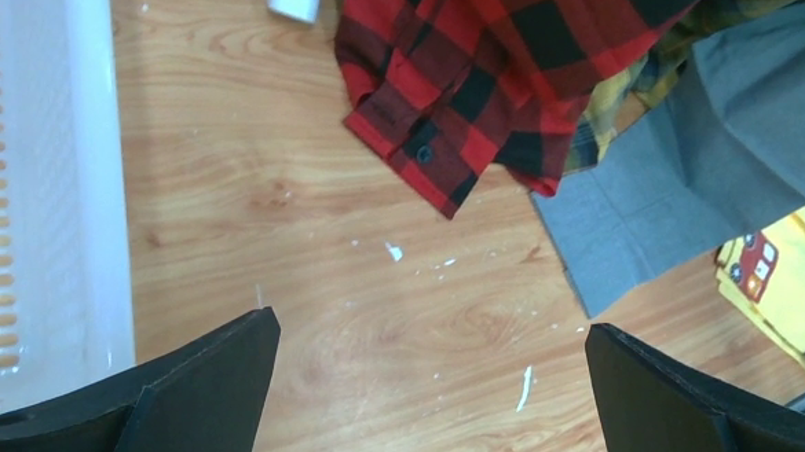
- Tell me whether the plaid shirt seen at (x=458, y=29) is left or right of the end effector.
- Right
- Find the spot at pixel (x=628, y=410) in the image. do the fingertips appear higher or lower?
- Higher
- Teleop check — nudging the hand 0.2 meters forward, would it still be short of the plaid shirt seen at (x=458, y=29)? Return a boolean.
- True
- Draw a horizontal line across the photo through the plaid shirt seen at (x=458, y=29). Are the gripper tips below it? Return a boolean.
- True
